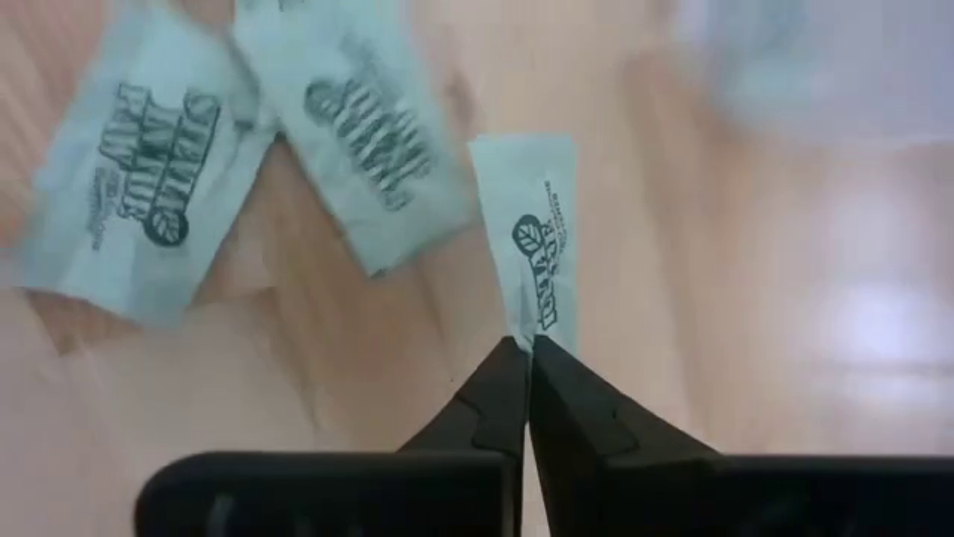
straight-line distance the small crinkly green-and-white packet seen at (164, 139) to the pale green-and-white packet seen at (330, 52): 4.0 cm
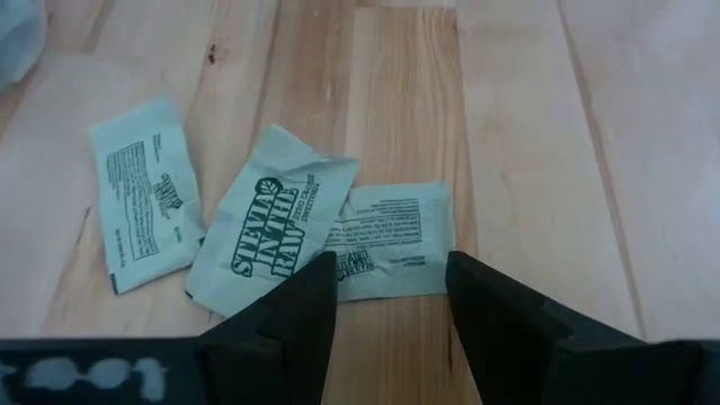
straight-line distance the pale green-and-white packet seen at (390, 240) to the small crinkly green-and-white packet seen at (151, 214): 7.8 cm
